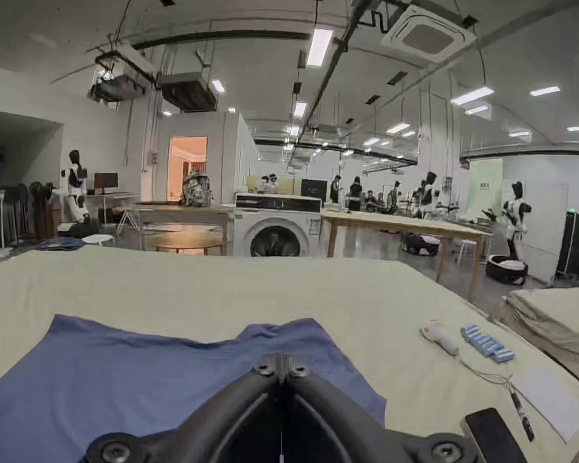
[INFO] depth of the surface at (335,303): 0.68 m
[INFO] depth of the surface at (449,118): 5.53 m
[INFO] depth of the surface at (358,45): 5.10 m
